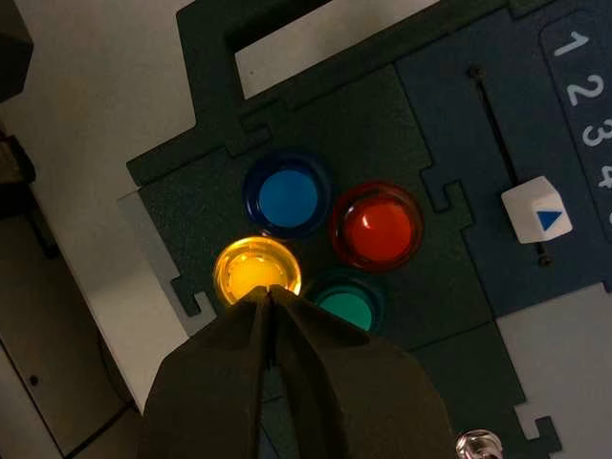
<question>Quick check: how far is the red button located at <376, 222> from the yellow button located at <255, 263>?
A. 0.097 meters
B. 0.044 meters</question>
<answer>B</answer>
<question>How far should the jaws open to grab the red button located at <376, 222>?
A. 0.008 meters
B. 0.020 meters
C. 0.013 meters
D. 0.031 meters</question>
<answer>D</answer>
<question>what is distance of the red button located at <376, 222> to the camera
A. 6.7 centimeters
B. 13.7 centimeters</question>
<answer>B</answer>
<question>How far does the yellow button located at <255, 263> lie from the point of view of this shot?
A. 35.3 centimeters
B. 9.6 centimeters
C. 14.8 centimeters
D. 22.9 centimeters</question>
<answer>C</answer>
